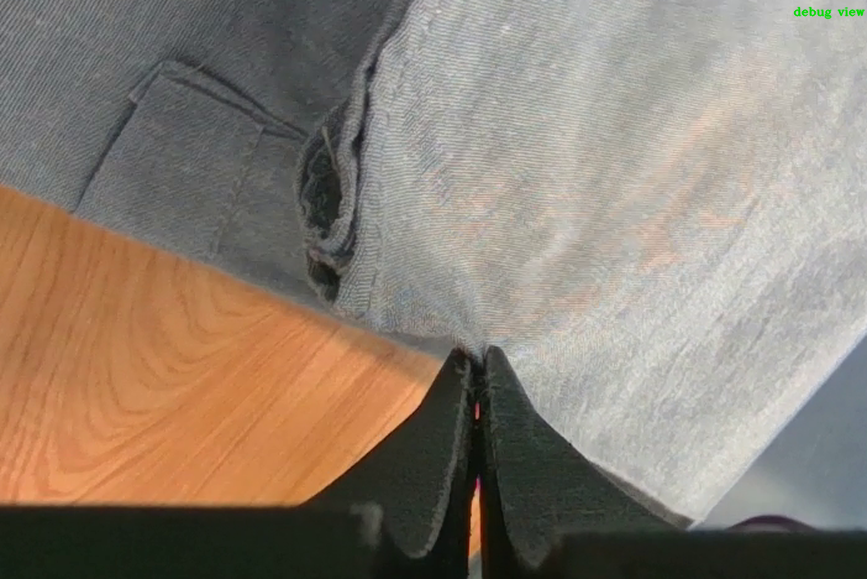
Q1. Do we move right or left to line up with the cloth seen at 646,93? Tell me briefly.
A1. Right, no doubt.

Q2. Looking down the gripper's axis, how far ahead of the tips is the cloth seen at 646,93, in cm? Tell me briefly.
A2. The cloth seen at 646,93: 6.6 cm.

